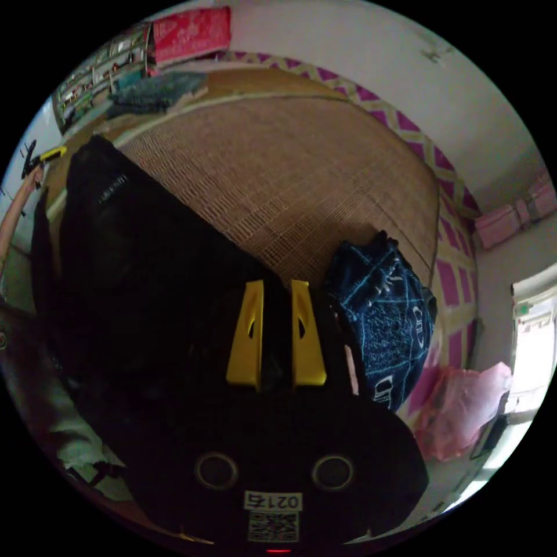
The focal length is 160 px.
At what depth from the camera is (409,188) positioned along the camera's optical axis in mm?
523

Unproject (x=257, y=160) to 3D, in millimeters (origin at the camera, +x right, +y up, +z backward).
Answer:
(-56, 300, -334)

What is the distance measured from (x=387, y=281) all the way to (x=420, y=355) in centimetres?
17.5

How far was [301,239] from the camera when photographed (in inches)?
12.16

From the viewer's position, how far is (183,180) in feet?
0.910

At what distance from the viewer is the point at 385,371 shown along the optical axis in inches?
8.82

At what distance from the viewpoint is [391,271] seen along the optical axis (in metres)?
0.264

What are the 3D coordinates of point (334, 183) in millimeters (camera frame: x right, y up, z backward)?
(145, 268, -379)

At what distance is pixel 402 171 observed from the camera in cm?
55.4

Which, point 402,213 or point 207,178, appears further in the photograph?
point 402,213

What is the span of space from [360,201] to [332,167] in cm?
13.0

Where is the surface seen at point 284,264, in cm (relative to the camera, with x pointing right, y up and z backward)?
(0.7, 3.4, -28.8)

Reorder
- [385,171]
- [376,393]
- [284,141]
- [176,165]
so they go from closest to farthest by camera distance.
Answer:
[376,393]
[176,165]
[284,141]
[385,171]

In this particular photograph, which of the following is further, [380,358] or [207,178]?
[207,178]

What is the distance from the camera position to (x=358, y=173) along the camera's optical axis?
1.399 ft

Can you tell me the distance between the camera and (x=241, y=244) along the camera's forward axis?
0.907 ft

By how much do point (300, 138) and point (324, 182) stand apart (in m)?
0.213

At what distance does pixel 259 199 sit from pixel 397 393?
471 millimetres

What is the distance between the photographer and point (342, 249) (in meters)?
0.296

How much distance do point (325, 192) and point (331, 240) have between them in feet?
0.450

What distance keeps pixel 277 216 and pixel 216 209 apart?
12.0 cm

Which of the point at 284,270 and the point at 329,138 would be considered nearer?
the point at 284,270

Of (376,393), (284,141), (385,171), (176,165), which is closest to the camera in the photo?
(376,393)
